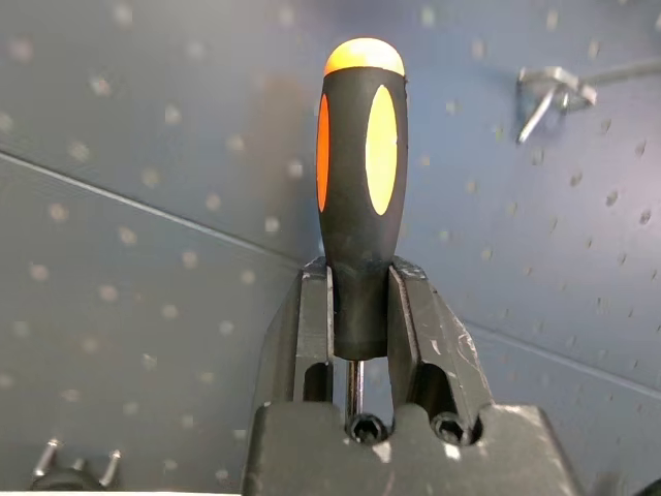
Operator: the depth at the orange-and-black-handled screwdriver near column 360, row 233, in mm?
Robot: Approximately 111 mm.
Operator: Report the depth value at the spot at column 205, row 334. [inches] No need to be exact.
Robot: Approximately 7 in.
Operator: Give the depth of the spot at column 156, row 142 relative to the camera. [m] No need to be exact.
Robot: Approximately 0.15 m.
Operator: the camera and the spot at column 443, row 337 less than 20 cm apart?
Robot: Yes.
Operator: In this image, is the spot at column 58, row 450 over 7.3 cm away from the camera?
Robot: Yes.
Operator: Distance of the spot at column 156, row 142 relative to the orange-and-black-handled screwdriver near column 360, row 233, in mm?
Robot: Approximately 88 mm.
